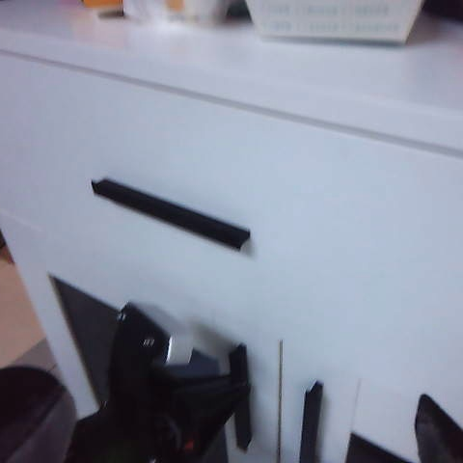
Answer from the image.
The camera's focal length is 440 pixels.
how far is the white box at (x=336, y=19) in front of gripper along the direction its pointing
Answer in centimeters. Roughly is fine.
Close to 27 centimeters.
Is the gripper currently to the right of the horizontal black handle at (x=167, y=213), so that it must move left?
Yes
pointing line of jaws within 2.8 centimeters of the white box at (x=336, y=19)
No
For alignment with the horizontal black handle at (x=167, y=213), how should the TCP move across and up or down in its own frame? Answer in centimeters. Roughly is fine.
It's 8 centimeters left and 8 centimeters down in the gripper's frame.
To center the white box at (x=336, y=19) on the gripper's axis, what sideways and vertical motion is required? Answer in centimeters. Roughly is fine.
In the tool frame, pointing the fingers straight at the white box at (x=336, y=19) calls for a shift of 4 centimeters right and 5 centimeters up.
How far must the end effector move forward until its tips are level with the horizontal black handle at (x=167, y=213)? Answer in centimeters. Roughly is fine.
23 centimeters forward.
